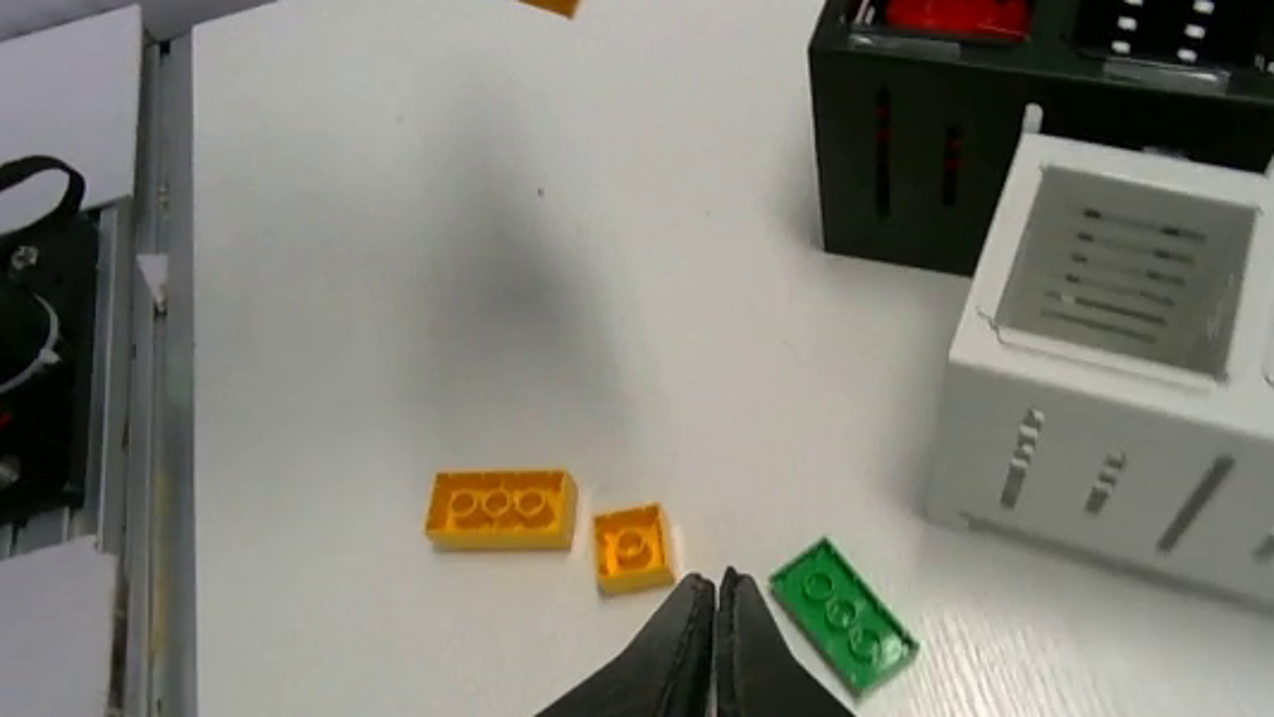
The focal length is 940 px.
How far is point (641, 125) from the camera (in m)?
0.552
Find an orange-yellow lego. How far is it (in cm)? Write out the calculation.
Position in the image: (479, 507)
Edge pixels: (429, 510), (574, 510)
Size in pixels = 574 − 429 = 145 px
Real size ≈ 6.9 cm
Depth = focal length × real size / size in pixels = 940 × 6.9 / 145 = 44.7 cm
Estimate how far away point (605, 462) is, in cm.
45.4
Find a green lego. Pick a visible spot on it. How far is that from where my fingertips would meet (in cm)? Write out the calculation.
Where the fingertips would meet: pixel (718, 596), depth ≈ 14.9 cm
Green lego: pixel (818, 586), depth ≈ 40.7 cm
Forward = object depth − fingertip depth = 40.7 − 14.9 = 25.8 cm
Right of the fingertips ≈ 3.2 cm
Down from the fingertips ≈ 2.4 cm
Straight-line distance = √(forward² + right² + down²) = √(25.8² + 3.2² + 2.4²) = 26.1 cm
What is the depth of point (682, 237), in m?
0.510
